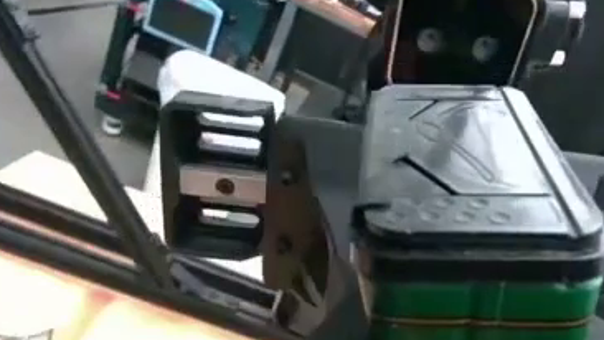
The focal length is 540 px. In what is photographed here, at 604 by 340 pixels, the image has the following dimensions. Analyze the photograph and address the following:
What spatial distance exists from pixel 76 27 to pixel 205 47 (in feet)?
3.233

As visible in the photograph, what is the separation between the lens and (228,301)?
0.555 m

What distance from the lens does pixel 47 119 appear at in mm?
491

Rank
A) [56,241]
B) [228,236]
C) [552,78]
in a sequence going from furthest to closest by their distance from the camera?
1. [552,78]
2. [56,241]
3. [228,236]

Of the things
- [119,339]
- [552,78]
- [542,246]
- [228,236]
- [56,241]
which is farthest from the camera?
[552,78]

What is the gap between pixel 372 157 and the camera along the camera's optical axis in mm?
81

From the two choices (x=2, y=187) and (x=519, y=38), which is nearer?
(x=519, y=38)

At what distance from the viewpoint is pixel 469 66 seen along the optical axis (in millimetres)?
176

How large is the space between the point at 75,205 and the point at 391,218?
0.612m

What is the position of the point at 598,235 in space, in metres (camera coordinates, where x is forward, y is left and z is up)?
(0.060, -0.036, -0.008)

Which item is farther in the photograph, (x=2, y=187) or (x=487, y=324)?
(x=2, y=187)

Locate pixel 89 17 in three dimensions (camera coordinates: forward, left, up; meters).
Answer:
(3.620, 1.282, 0.935)

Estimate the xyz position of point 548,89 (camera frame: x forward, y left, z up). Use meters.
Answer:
(1.233, -0.596, 0.196)

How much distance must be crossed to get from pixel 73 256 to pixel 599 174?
0.494 metres

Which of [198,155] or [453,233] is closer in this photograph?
[453,233]

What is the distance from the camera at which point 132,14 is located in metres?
2.659

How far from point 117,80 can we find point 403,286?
2769mm

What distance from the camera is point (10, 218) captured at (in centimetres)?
56.1

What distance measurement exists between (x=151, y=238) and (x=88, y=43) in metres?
2.927

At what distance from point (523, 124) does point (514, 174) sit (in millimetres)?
18

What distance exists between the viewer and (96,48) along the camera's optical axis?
124.36 inches

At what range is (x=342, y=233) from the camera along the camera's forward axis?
13.9 centimetres

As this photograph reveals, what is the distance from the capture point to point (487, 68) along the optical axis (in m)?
0.176
